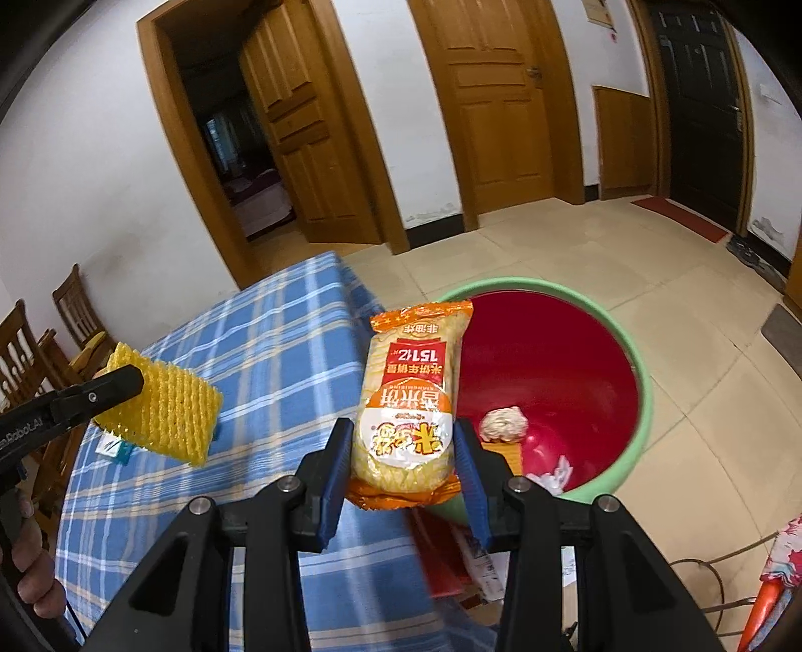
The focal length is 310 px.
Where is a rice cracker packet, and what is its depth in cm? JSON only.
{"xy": [402, 449], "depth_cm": 10.7}
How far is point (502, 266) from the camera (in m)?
1.35
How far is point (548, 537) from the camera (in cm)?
5.5
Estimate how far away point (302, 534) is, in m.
0.06
